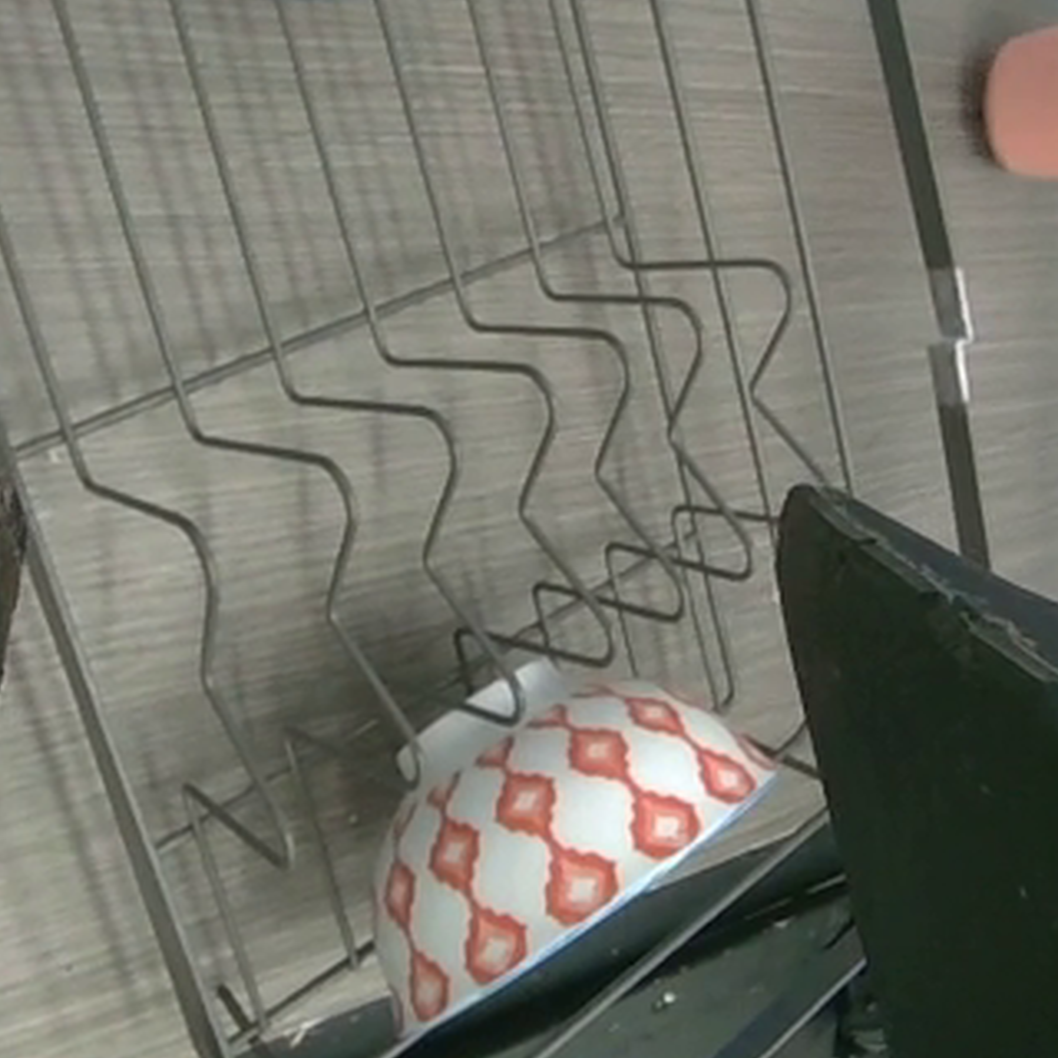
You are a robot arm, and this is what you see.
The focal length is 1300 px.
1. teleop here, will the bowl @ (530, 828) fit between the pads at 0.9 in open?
No.
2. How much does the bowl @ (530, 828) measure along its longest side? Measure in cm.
Roughly 9.2 cm.
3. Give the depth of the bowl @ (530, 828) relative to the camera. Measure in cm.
Roughly 29.1 cm.
